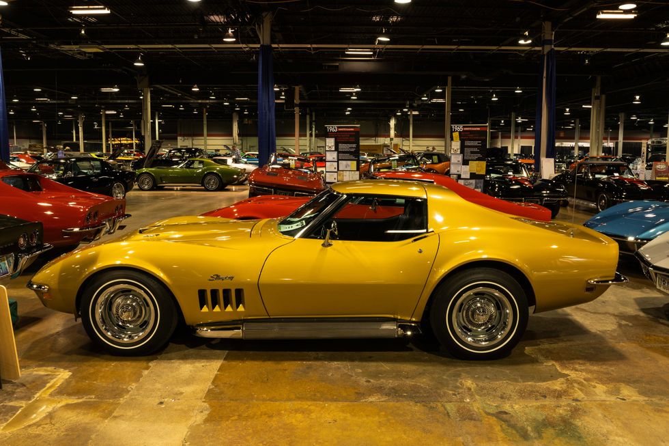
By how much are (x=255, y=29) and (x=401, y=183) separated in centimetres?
1475

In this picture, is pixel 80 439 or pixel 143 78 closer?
pixel 80 439

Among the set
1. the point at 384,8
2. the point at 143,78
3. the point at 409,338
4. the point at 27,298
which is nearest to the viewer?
the point at 409,338

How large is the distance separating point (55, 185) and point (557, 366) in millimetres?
7785

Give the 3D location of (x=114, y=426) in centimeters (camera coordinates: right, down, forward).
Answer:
(-127, 118, 283)

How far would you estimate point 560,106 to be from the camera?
3778 cm

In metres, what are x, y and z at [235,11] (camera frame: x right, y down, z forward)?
(-2.97, -6.30, 14.64)

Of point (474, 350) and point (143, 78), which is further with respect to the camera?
point (143, 78)

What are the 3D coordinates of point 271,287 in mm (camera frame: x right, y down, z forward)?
(-465, 472, 3607)

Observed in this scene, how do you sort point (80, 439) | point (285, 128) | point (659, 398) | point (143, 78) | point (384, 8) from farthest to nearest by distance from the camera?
point (285, 128)
point (143, 78)
point (384, 8)
point (659, 398)
point (80, 439)

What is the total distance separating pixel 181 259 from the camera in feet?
12.0

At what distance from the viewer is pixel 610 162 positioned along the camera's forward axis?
14.5 m

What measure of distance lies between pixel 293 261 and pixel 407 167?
53.5ft

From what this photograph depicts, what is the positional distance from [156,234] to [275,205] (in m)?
3.01

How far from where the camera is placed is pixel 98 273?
369cm

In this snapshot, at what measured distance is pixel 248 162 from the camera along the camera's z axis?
26.4m

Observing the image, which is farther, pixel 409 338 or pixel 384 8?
pixel 384 8

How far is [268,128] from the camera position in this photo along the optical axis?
663 inches

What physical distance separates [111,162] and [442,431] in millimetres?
16549

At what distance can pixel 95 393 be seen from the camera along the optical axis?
322 centimetres

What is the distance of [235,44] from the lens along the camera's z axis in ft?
64.8

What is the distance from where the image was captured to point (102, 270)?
3.67 metres

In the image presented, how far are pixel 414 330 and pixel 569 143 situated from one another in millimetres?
63976
